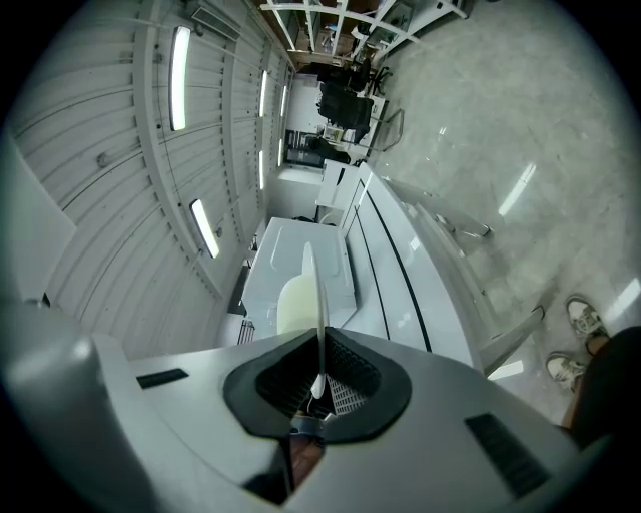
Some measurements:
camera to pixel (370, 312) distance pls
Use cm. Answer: About 28.0 cm from the camera.
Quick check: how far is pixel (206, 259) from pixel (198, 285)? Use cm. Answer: It's about 54.8 cm.
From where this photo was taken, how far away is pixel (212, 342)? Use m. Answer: Depth: 2.647 m.
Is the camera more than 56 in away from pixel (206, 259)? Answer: Yes.
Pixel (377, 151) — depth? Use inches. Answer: The camera is 77.9 in from pixel (377, 151).
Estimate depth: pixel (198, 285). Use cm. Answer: It's 246.3 cm away.
